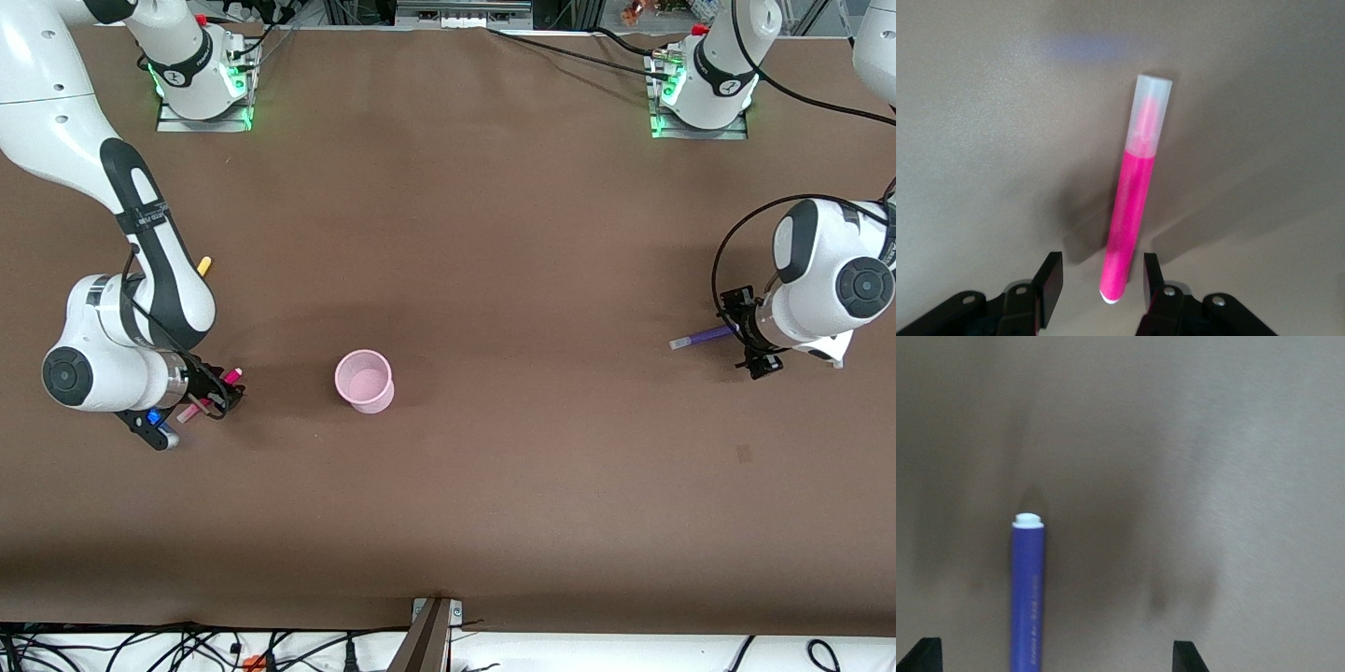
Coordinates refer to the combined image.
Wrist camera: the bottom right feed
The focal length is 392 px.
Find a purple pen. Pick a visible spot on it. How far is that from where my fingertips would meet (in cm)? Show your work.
Where the fingertips would meet: at (1059, 648), depth ~ 16.4 cm
Purple pen: at (1027, 619), depth ~ 19.4 cm
Forward = object depth - fingertip depth = 19.4 - 16.4 = 3.0 cm
Right of the fingertips ~ -1.8 cm
Down from the fingertips ~ -0.4 cm
Straight-line distance = sqrt(forward**2 + right**2 + down**2) = sqrt(3.0**2 + (-1.8)**2 + (-0.4)**2) = 3.5 cm
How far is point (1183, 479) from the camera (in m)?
0.187
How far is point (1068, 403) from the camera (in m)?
0.192
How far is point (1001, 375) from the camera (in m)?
0.196
